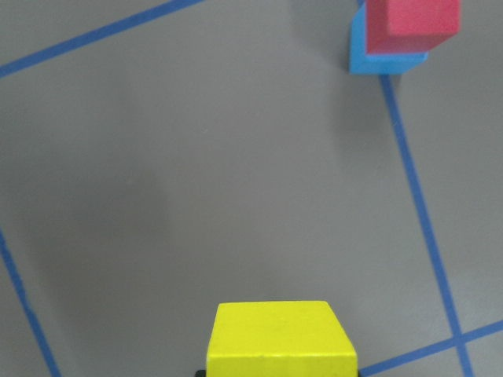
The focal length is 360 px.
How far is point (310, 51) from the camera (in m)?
0.343
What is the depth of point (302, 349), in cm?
13.2
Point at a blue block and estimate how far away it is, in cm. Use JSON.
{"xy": [364, 63], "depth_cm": 31.6}
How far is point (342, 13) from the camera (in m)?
0.340
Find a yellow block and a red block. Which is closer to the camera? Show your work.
Yellow block: at (273, 338), depth ≈ 14.0 cm
Red block: at (402, 27), depth ≈ 25.3 cm
Comparison: 14.0 < 25.3
Answer: yellow block
